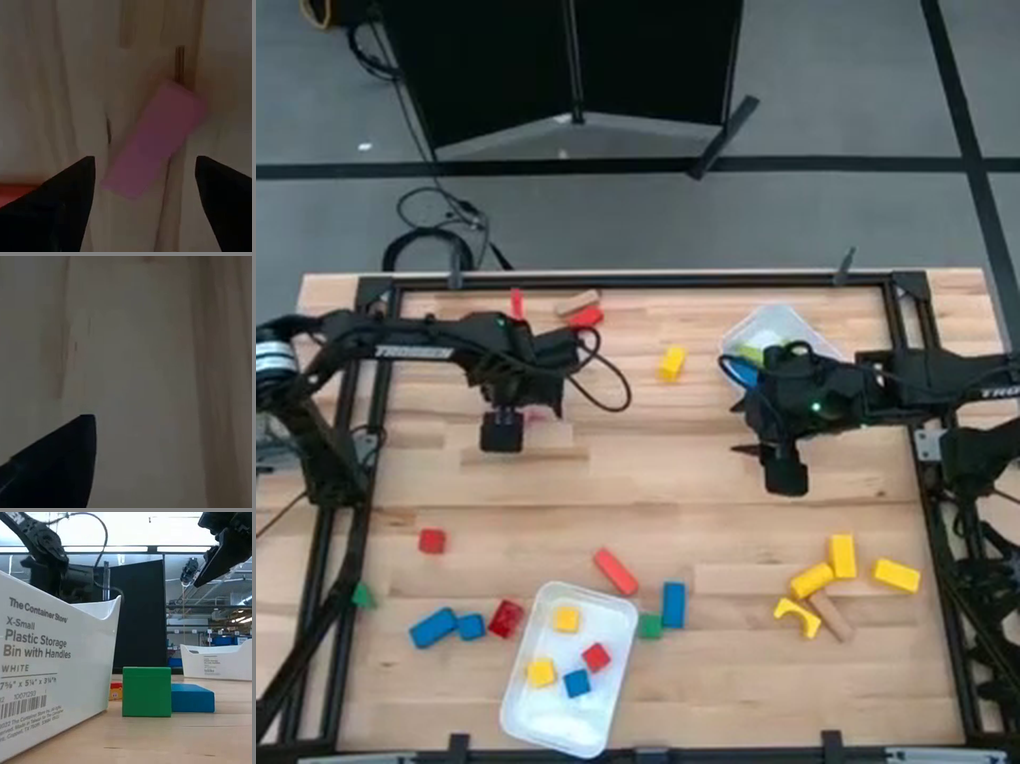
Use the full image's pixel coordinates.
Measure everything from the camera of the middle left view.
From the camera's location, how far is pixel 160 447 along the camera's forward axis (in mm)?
284

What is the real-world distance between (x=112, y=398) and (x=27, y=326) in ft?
0.315

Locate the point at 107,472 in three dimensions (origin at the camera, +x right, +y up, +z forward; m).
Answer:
(-0.013, -0.067, 0.274)

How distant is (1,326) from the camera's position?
309mm

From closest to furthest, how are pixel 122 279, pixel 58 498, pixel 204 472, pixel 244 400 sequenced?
1. pixel 58 498
2. pixel 204 472
3. pixel 244 400
4. pixel 122 279

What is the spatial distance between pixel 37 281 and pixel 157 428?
0.168m

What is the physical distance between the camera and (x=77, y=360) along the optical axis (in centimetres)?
30.4

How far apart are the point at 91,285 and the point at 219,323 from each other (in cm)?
12.2

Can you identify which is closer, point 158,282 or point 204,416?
point 204,416

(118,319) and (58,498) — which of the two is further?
(118,319)

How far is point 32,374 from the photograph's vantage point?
296 mm

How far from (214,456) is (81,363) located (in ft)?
0.428

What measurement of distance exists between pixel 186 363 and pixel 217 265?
11.3 centimetres

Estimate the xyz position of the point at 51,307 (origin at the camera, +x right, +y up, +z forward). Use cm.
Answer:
(-6.4, 6.4, 31.9)

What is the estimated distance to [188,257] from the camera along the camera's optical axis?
1.150 feet

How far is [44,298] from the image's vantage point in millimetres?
322

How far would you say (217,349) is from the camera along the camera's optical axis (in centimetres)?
31.8

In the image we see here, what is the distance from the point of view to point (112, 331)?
1.035ft

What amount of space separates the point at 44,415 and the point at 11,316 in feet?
0.305

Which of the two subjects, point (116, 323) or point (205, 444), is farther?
point (116, 323)

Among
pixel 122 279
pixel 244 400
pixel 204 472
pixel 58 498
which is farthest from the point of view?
pixel 122 279

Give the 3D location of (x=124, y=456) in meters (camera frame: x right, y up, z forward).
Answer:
(0.000, -0.057, 0.279)

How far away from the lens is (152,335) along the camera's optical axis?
1.041ft
